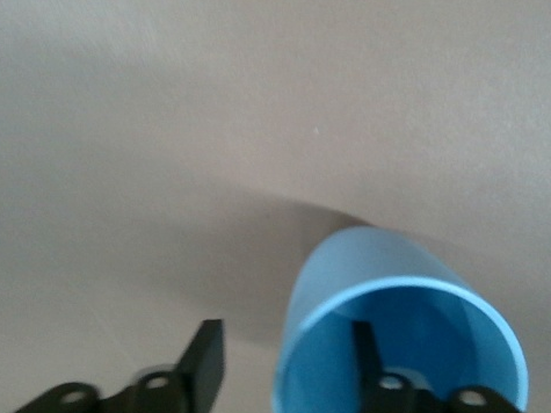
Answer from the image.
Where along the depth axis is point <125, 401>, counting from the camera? 120 mm
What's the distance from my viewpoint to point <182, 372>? 128 mm
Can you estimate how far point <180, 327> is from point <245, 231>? 63 mm
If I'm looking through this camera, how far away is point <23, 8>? 212 mm
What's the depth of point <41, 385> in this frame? 256 mm
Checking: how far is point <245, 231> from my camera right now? 227 mm
